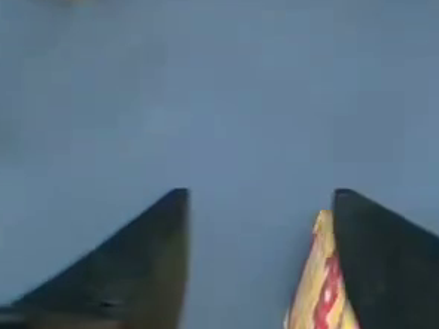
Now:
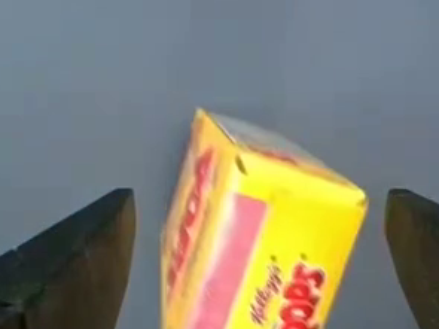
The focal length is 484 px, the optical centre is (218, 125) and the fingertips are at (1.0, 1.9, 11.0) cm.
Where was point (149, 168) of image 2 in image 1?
[277, 257]
